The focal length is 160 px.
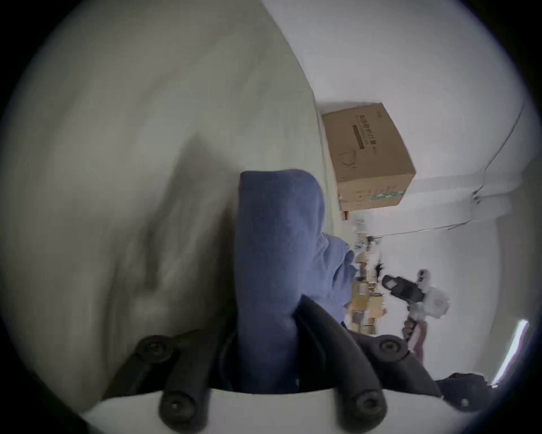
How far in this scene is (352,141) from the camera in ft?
2.79

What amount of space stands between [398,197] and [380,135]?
17.99 inches

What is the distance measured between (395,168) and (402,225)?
2417 mm

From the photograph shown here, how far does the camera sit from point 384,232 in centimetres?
255.1

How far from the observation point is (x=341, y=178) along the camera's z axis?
83.1 centimetres

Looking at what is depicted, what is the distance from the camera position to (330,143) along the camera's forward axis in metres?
0.92

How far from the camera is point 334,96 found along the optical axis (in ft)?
2.73

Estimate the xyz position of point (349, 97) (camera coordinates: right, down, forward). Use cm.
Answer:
(53.9, -82.3, 81.5)

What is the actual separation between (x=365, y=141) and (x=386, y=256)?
267.2 centimetres

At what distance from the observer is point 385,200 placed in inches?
38.44

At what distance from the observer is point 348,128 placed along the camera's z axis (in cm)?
88.4

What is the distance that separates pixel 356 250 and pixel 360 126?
80.3 cm

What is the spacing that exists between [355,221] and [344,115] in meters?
0.95

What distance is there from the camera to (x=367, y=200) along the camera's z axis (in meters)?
1.00

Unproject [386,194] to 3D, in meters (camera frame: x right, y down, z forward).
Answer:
(0.778, -0.154, 0.895)

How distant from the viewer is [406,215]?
2.12 meters

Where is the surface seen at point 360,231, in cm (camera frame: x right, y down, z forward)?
(84.0, 12.7, 136.7)

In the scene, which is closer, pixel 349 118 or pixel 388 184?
pixel 388 184

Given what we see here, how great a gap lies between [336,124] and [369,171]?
1.453 ft
